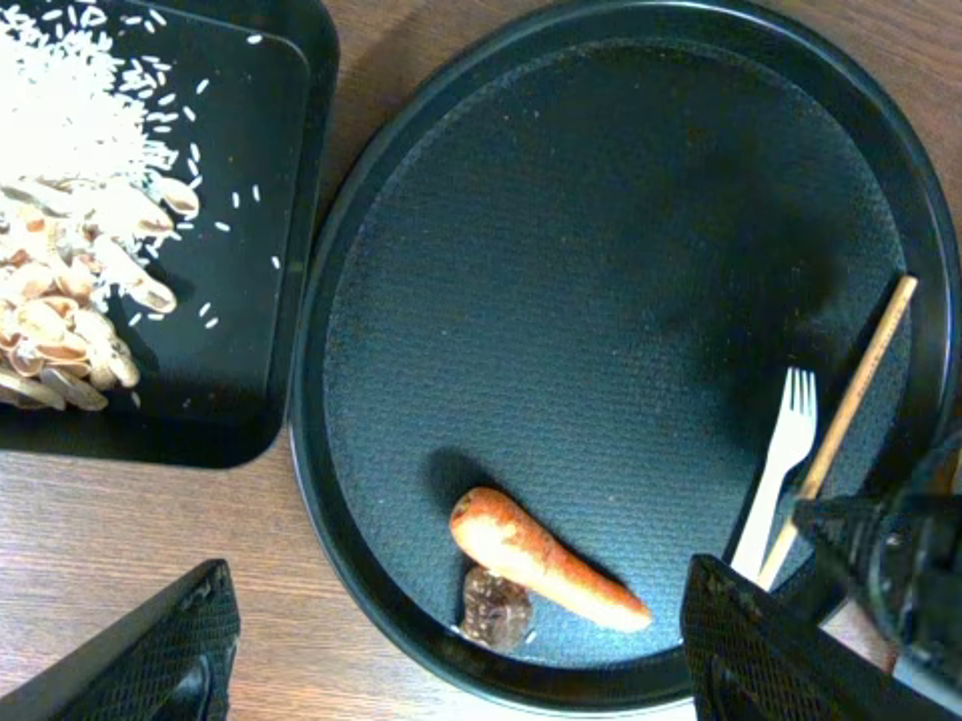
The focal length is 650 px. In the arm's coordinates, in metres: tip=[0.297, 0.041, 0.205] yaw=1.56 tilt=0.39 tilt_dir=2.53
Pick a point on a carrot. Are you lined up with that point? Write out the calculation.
Carrot: at (546, 565)
Where the gripper would land: (361, 371)
Offset right in the image ~ 0.090 m
Offset up in the image ~ -0.099 m
Image right, in the arm's axes = (cos(yaw), sin(yaw)) = (cos(1.56), sin(1.56)) = (0.011, 1.000)
Image up, in the arm's axes = (-sin(yaw), cos(yaw)) = (-1.000, 0.011)
Move = offset right * image right + offset up * image up = 0.090 * (0.011, 1.000) + (-0.099) * (-1.000, 0.011) = (0.100, 0.089) m
Goal = tip + move = (0.297, 0.041) + (0.100, 0.089) = (0.397, 0.130) m
Length of the move = sqrt(0.100**2 + 0.089**2) = 0.134 m
Lined up (within 0.02 m)? 0.134 >= 0.02, so no
